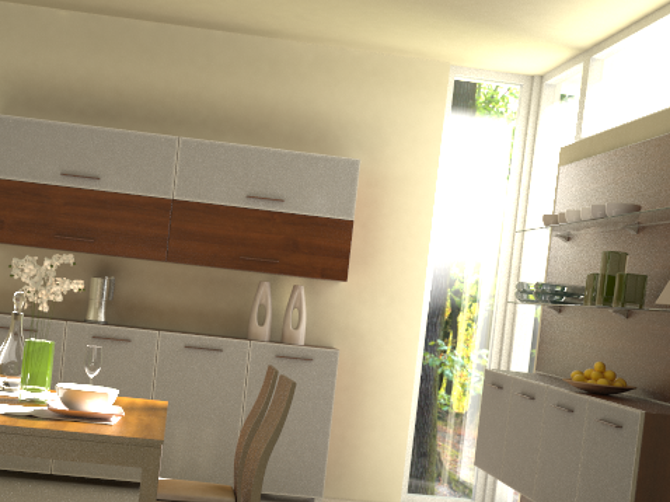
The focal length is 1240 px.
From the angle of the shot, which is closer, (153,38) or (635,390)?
(635,390)

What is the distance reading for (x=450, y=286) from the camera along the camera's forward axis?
8530 millimetres

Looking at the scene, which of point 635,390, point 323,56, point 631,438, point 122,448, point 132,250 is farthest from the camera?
point 323,56

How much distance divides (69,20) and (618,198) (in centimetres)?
383

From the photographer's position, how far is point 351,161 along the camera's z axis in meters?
8.00

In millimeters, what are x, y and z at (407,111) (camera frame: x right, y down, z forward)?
(481, -923, 8405)

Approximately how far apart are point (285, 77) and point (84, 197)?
5.11ft

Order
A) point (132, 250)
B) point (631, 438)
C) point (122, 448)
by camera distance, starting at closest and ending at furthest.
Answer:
point (122, 448)
point (631, 438)
point (132, 250)

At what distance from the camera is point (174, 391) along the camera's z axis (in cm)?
782

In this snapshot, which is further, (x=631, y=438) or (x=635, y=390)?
(x=635, y=390)

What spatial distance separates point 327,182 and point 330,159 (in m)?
0.15

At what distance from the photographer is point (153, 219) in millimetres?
7837

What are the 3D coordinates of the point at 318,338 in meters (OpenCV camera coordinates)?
(-0.11, 0.59, 8.29)

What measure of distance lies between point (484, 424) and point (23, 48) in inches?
150

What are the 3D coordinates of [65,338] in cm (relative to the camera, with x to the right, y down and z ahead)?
(-169, 55, 775)

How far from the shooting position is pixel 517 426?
6355 mm

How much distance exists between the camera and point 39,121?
25.5ft

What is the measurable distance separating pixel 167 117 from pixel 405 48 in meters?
1.61

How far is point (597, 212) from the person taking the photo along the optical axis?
5.96 meters

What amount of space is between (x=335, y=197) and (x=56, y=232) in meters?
1.77

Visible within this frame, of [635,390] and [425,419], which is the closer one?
[635,390]

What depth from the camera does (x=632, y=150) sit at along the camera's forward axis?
6.21 m

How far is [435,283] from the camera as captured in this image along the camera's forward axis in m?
8.52
